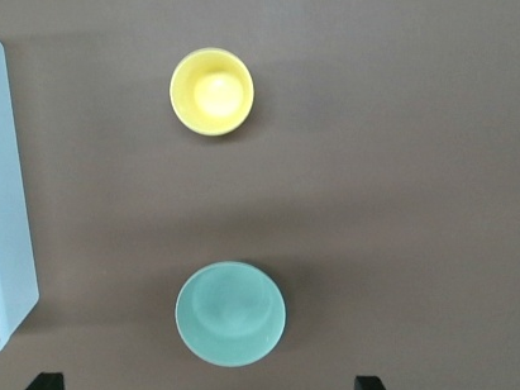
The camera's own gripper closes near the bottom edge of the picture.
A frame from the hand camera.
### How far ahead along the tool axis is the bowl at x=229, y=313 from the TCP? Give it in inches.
Approx. 16.1 inches

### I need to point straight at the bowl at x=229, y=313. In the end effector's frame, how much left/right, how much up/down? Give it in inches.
Left: 0.2 inches / down: 4.4 inches

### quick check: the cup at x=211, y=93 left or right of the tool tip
Left

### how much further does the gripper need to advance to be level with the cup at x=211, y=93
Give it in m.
Approx. 0.373 meters

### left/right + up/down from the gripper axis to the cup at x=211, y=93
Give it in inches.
Left: 0.9 inches / up: 5.6 inches

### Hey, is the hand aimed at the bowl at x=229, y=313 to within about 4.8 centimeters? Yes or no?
No

